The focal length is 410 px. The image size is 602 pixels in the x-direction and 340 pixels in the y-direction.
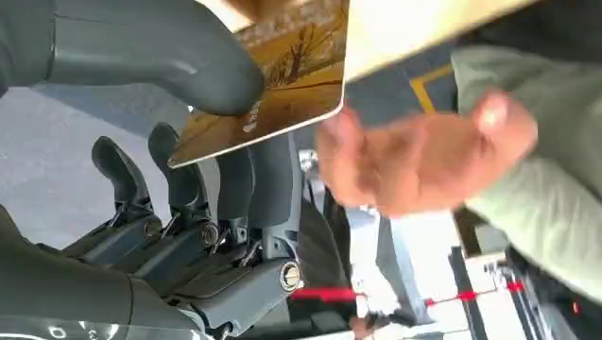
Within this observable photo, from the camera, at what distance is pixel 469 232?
230.7 centimetres

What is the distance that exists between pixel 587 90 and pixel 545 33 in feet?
0.39

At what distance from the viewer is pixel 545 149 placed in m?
0.69

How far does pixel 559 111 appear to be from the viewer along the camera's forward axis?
0.70 meters

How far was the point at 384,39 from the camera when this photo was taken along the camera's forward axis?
463 millimetres

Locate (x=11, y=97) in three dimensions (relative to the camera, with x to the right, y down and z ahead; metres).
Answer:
(-1.066, -0.269, 1.427)

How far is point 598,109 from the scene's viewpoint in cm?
66.3

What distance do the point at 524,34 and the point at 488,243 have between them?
69.49 inches

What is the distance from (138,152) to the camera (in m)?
2.04

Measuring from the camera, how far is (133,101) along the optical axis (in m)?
1.65

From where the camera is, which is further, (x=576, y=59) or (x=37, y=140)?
(x=37, y=140)

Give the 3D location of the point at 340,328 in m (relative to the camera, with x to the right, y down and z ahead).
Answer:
(0.100, 0.405, 1.035)

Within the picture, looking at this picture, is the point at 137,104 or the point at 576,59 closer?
the point at 576,59

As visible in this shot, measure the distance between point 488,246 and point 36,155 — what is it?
2302 millimetres

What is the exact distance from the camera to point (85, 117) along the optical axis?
1.66m

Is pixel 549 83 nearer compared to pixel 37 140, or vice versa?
pixel 549 83

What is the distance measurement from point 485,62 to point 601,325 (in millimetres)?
1158
